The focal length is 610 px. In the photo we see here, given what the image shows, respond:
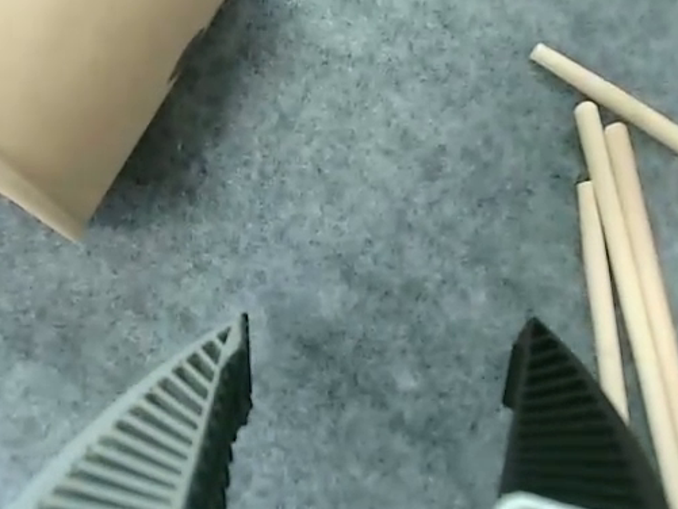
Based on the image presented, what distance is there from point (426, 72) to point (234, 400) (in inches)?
3.87

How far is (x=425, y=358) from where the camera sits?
0.523 feet

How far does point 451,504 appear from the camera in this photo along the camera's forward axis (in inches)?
6.27

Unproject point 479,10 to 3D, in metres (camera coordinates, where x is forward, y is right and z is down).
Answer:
(0.163, 0.037, -0.064)

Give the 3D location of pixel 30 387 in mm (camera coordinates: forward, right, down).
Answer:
(153, -78, 34)

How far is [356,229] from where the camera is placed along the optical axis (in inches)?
6.27

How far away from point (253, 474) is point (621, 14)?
6.08 inches

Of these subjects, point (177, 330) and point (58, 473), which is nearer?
point (58, 473)

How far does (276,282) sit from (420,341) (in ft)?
0.133

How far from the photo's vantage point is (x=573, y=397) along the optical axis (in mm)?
105

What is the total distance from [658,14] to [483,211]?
0.071 meters

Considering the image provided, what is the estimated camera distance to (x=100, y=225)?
0.155 metres

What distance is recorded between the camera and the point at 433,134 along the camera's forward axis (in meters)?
0.161

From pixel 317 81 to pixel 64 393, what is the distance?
0.103m

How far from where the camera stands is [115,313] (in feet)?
0.508

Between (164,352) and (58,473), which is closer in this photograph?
(58,473)

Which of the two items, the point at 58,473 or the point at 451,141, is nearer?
the point at 58,473

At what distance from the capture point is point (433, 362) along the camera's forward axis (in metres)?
0.160

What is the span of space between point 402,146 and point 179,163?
2.29 inches

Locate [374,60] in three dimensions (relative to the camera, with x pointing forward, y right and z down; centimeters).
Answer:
(16.1, 0.9, -5.1)

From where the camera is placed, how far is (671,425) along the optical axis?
160 millimetres
